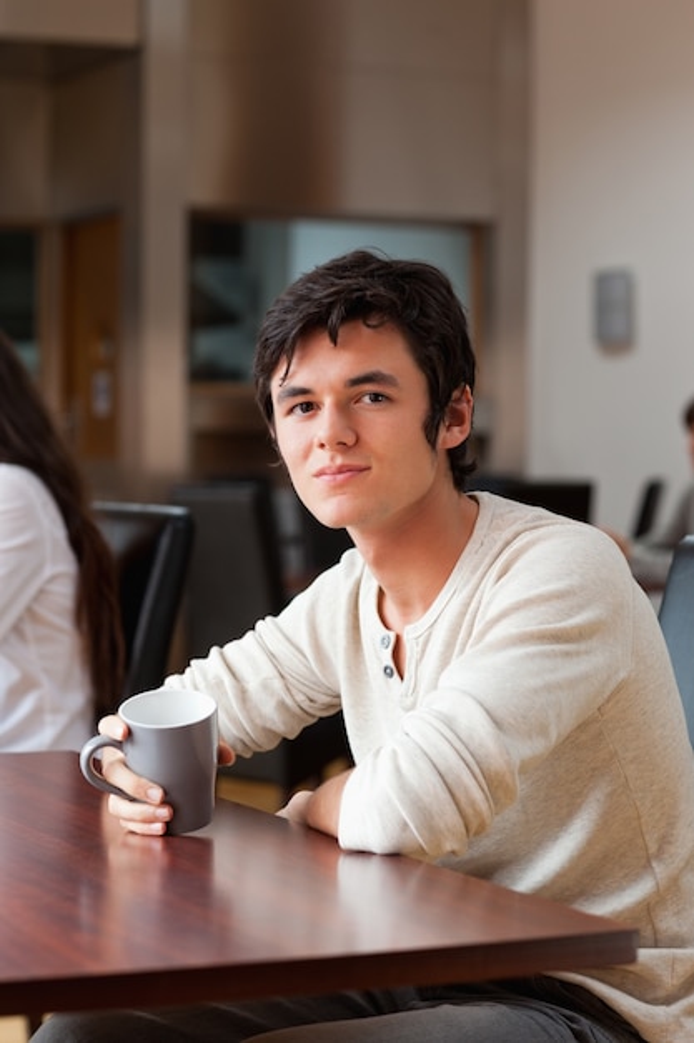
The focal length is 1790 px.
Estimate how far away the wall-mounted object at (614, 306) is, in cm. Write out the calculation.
Edges: (614, 268), (614, 354)
True span: about 33.8 cm
Span in pixels = 354 - 268 = 86 px
Distance = focal length * true span / span in pixels = 1790 * 33.8 / 86 = 703.5 cm
